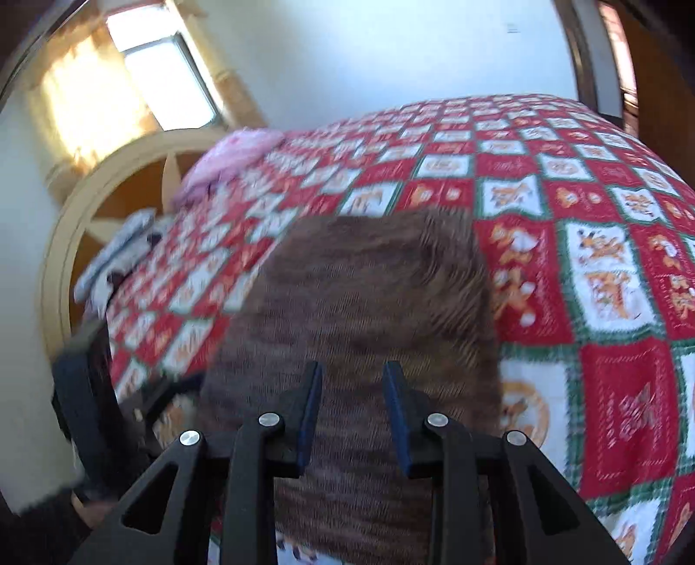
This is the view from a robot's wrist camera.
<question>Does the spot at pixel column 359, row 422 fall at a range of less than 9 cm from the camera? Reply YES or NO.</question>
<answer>NO</answer>
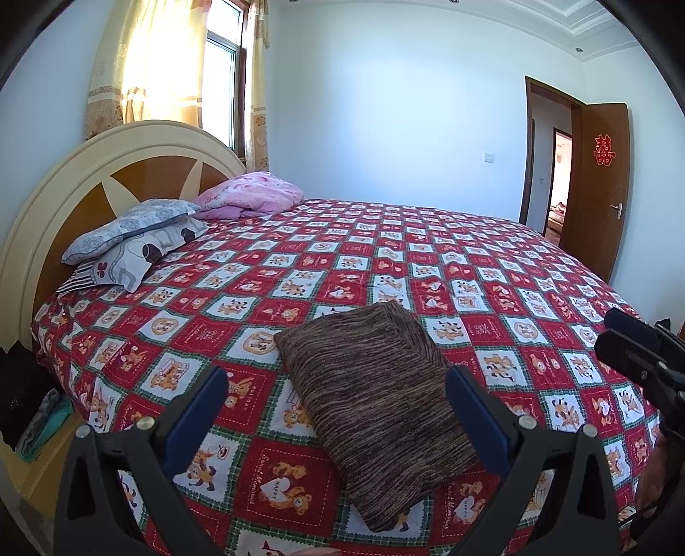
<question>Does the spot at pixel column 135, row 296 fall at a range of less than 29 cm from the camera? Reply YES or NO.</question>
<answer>NO</answer>
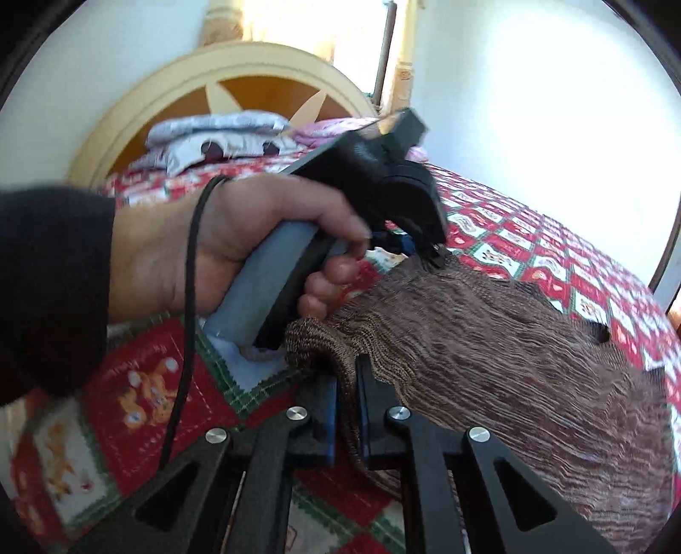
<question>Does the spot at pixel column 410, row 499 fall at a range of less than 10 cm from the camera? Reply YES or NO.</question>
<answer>YES</answer>
